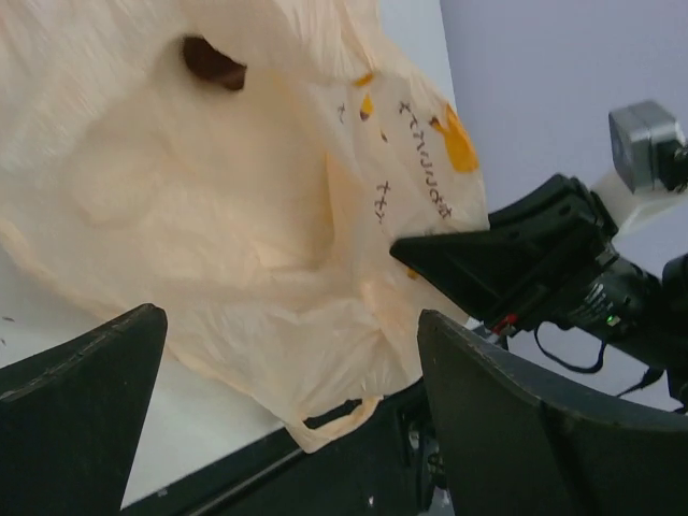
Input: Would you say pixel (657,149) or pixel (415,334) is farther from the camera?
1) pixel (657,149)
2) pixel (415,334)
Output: 2)
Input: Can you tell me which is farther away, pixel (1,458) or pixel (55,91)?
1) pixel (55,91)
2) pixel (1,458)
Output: 1)
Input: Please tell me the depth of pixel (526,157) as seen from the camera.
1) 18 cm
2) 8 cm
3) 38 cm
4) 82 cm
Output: 4)
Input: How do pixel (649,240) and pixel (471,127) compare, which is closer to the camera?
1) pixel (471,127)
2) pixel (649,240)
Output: 2)
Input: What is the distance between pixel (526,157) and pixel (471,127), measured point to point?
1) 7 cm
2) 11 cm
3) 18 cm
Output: 2)
